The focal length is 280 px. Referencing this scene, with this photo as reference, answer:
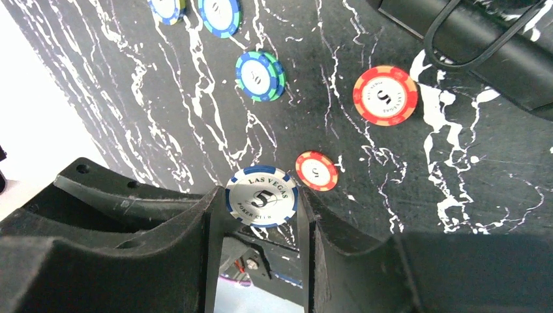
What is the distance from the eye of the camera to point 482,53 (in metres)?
0.120

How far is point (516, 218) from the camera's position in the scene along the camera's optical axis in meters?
0.177

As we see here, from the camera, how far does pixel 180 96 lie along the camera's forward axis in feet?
0.994

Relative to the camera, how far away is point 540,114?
0.131m

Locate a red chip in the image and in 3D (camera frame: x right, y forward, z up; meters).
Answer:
(384,96), at (0.068, 0.179, 0.040)

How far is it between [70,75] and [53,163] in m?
0.192

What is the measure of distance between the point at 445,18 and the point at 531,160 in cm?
9.8

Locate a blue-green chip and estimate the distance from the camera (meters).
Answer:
(260,75), 0.219 meters

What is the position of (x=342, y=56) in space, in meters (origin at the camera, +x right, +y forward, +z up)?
(0.043, 0.183, 0.067)

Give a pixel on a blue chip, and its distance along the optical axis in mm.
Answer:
(262,195), 149 mm

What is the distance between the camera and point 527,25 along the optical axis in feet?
0.419

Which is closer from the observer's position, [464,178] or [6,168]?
[464,178]

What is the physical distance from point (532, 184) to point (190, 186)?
1.199ft

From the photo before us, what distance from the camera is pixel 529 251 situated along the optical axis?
0.109ft

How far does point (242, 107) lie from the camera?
25.9cm

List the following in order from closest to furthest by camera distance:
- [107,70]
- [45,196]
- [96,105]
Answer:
[45,196], [107,70], [96,105]

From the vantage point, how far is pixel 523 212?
0.173 meters

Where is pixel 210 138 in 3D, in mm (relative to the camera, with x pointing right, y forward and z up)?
(-74, 313, 23)

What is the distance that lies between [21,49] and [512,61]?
64.1 centimetres

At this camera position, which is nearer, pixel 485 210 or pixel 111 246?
pixel 111 246
